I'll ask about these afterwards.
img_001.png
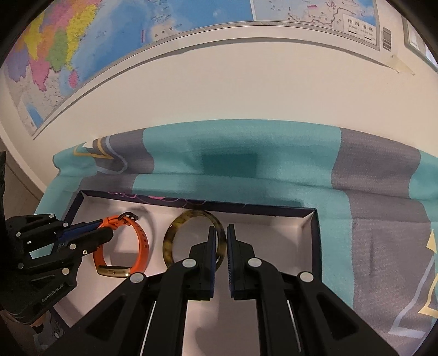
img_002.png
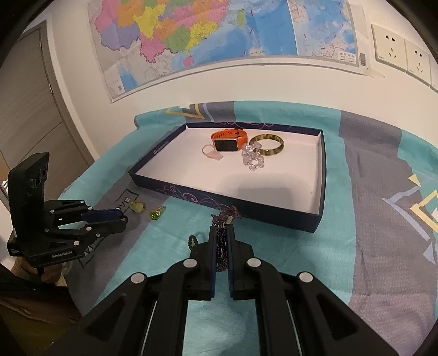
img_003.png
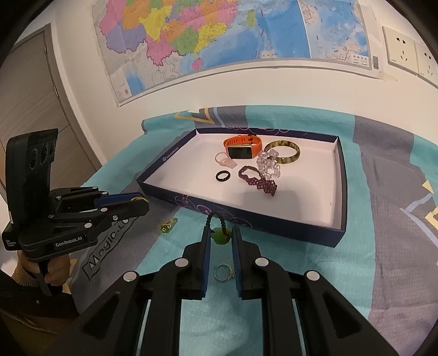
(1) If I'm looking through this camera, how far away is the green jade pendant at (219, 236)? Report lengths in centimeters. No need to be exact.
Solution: Roughly 13 cm
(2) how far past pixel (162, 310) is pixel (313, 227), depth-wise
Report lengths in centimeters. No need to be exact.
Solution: Roughly 8 cm
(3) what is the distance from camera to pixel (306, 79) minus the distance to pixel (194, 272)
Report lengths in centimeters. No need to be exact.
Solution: Roughly 18 cm
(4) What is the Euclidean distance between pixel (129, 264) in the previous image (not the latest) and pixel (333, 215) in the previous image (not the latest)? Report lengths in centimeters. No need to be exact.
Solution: Roughly 25 cm
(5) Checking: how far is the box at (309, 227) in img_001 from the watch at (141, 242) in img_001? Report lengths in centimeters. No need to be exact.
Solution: Roughly 15 cm
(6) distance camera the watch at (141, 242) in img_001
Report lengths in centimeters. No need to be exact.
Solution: Roughly 13 cm
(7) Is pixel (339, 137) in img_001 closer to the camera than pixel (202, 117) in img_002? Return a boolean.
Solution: True
